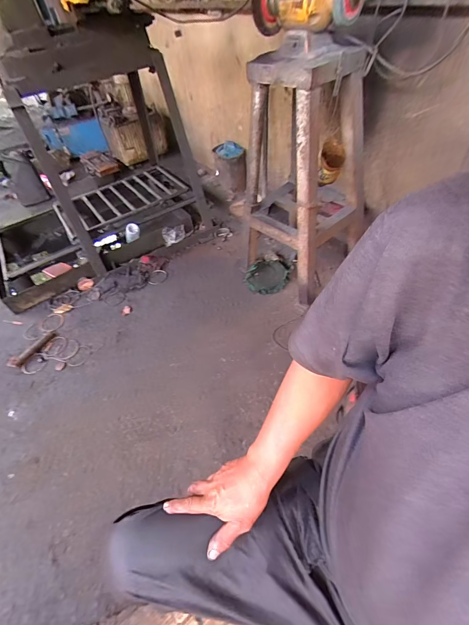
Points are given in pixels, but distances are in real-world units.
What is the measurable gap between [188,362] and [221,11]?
163.7cm

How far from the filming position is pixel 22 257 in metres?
1.776

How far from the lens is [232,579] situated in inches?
16.77

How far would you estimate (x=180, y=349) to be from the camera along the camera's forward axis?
1249 mm

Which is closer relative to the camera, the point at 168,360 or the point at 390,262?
the point at 390,262

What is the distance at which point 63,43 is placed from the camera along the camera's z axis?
1.124 meters

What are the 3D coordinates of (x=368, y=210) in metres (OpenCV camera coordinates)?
(0.592, -0.452, 1.373)

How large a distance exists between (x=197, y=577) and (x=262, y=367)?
75.9cm

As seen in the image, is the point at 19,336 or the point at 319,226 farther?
the point at 19,336

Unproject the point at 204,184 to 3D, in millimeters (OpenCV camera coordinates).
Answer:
(-212, -890, 2159)

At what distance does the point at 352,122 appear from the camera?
41.38 inches

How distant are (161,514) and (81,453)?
27.01 inches

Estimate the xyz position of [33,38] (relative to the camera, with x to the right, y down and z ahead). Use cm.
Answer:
(-70.1, -95.6, 108.1)

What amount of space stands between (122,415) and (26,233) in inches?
51.40

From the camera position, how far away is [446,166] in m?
1.063

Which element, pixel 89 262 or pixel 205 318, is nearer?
pixel 205 318

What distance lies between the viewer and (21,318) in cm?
146.4

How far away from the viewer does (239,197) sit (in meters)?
1.951

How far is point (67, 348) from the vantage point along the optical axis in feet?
4.381

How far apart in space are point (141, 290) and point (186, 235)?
16.40 inches

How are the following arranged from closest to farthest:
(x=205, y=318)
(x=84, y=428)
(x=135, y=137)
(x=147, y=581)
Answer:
(x=147, y=581)
(x=84, y=428)
(x=205, y=318)
(x=135, y=137)

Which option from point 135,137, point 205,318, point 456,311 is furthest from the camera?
point 135,137

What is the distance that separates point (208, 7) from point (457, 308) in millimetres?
2035
